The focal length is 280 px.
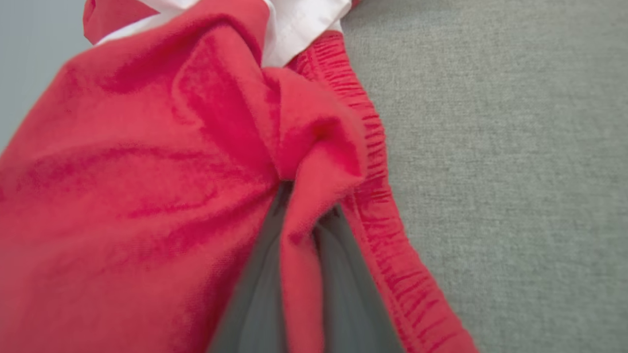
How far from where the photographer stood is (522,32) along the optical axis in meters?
0.14

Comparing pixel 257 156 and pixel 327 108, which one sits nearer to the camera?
pixel 327 108

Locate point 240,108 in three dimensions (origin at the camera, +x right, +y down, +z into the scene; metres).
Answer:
(-0.028, -0.026, 0.105)

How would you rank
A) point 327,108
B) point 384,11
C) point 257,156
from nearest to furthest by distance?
point 327,108 < point 257,156 < point 384,11

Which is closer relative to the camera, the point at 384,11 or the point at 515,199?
the point at 515,199

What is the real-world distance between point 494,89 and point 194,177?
143mm

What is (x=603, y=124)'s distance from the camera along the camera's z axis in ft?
0.39

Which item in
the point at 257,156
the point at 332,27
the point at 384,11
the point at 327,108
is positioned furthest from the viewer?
the point at 384,11

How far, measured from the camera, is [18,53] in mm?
395

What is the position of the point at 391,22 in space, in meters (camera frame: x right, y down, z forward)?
(0.047, -0.093, 0.164)

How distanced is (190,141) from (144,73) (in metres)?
0.04

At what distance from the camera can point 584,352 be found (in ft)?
0.30

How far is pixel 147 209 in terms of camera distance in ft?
0.38

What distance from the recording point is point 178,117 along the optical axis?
0.382ft

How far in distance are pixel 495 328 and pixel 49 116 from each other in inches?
7.94

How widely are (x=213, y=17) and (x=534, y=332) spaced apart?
15.8 cm

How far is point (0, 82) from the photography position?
375mm

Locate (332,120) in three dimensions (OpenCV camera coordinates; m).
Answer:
(0.006, -0.017, 0.087)

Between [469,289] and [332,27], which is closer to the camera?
[469,289]

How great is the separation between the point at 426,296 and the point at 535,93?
0.10m

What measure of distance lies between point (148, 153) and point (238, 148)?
0.04 meters

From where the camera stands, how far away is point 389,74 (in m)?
0.15

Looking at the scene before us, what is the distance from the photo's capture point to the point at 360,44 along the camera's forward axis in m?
0.16
